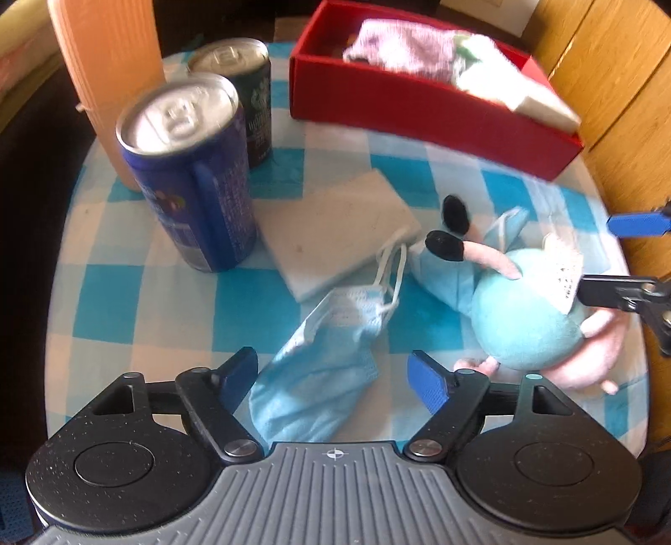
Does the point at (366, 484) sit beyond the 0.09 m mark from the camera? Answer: no
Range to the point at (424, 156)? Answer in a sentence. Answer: The z-distance from the camera to the point at (424, 156) is 26.0 cm.
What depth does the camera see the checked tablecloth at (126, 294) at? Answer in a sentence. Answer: The checked tablecloth at (126, 294) sits 18.1 cm from the camera.
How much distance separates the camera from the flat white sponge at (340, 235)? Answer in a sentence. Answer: The flat white sponge at (340, 235) appears at a camera distance of 19.3 cm.
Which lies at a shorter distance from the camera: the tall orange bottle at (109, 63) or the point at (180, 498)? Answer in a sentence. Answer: When the tall orange bottle at (109, 63) and the point at (180, 498) are compared by distance to the camera, the closer is the point at (180, 498).
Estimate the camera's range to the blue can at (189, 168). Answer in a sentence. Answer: Looking through the camera, the blue can at (189, 168) is about 10.5 cm away.
